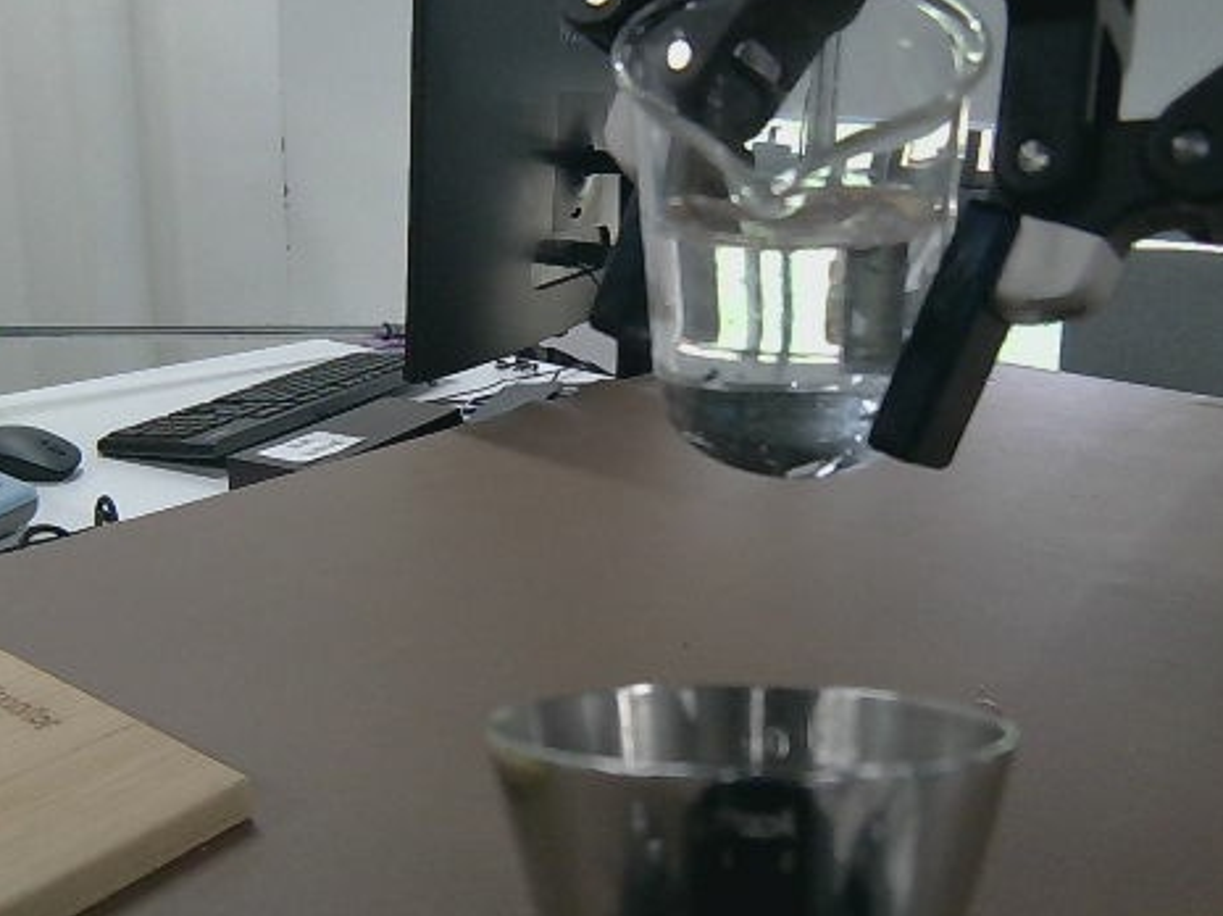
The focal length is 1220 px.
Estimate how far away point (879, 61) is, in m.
0.158
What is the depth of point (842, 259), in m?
0.167
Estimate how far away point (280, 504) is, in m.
0.762
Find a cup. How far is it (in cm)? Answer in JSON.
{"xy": [750, 901], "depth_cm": 12.5}
